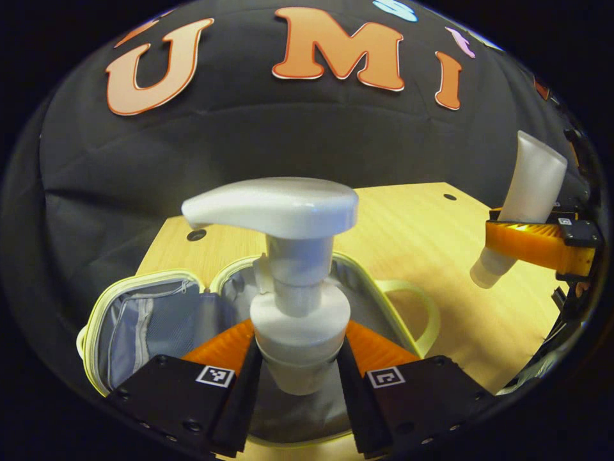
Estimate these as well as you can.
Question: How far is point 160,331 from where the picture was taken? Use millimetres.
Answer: 181

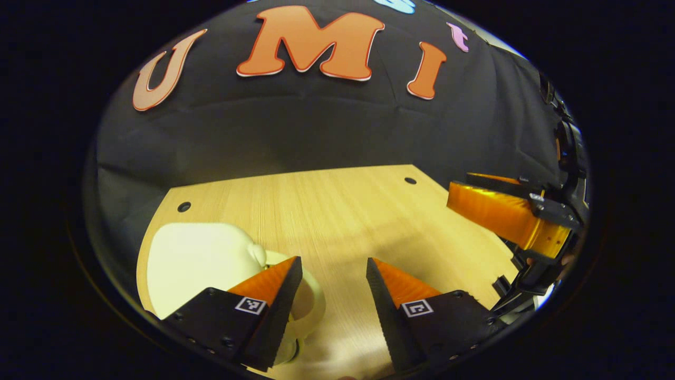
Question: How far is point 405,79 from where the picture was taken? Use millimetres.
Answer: 332

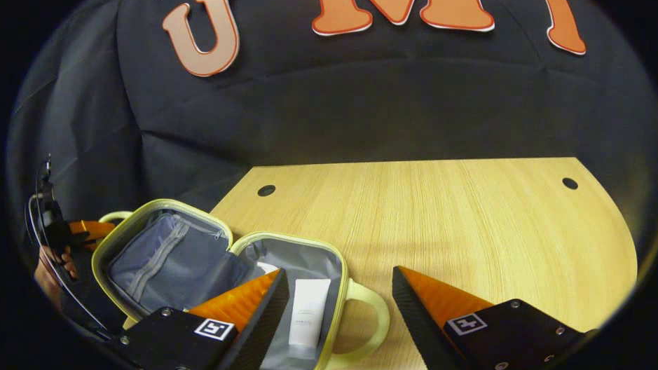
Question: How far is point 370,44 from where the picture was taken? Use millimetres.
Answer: 360

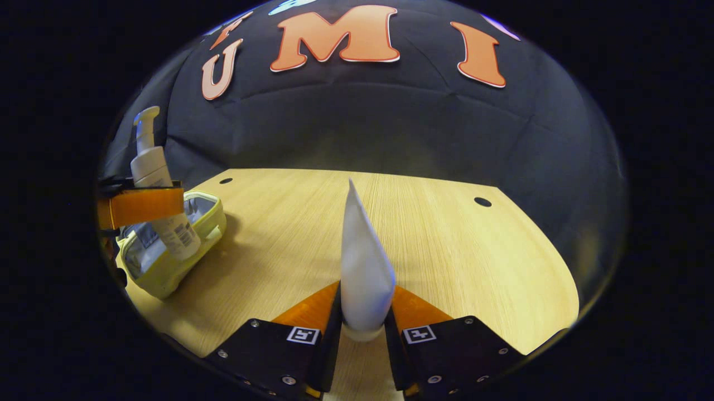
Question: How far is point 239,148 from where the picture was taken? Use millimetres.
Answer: 563

